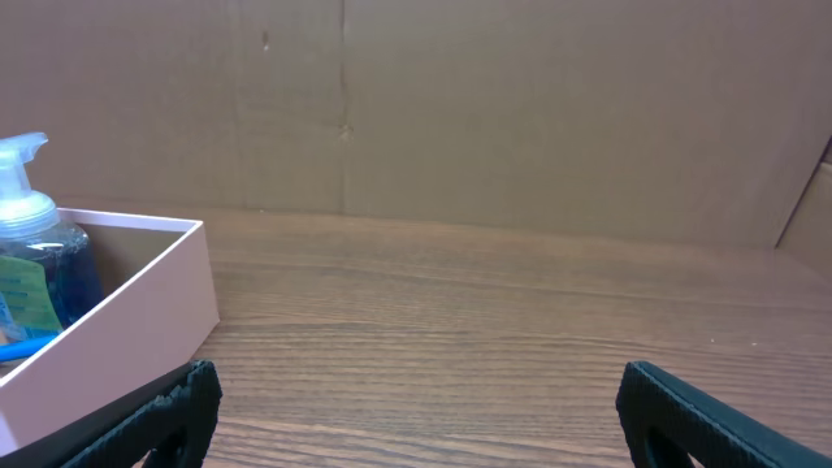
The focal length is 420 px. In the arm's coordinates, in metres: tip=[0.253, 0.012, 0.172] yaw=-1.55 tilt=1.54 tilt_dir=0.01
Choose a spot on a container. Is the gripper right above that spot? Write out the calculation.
Container: at (117, 324)
Going straight down, the gripper lands: below the picture
Offset right in the picture ≈ -0.174 m
Offset up in the picture ≈ 0.135 m
Picture right, in the arm's axes = (cos(yaw), sin(yaw)) = (cos(-1.55), sin(-1.55)) = (0.021, -1.000)
Picture up, in the arm's axes = (-sin(yaw), cos(yaw)) = (1.000, 0.021)
Move = offset right × picture right + offset up × picture up = -0.174 × (0.021, -1.000) + 0.135 × (1.000, 0.021) = (0.131, 0.177) m
New position = tip + move = (0.253, 0.012) + (0.131, 0.177) = (0.384, 0.189) m
Length of the move = √(0.131² + 0.177²) = 0.220 m
Lined up (within 0.02 m)? 0.220 ≥ 0.02, so no
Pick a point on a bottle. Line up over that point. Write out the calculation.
Bottle: at (31, 260)
Going straight down, the gripper lands: below the picture
Offset right in the picture ≈ -0.266 m
Offset up in the picture ≈ 0.188 m
Picture right, in the arm's axes = (cos(yaw), sin(yaw)) = (cos(-1.55), sin(-1.55)) = (0.021, -1.000)
Picture up, in the arm's axes = (-sin(yaw), cos(yaw)) = (1.000, 0.021)
Move = offset right × picture right + offset up × picture up = -0.266 × (0.021, -1.000) + 0.188 × (1.000, 0.021) = (0.182, 0.270) m
New position = tip + move = (0.253, 0.012) + (0.182, 0.270) = (0.435, 0.282) m
Length of the move = √(0.182² + 0.270²) = 0.326 m
Lined up before the move (within 0.02 m)? 0.326 ≥ 0.02, so no
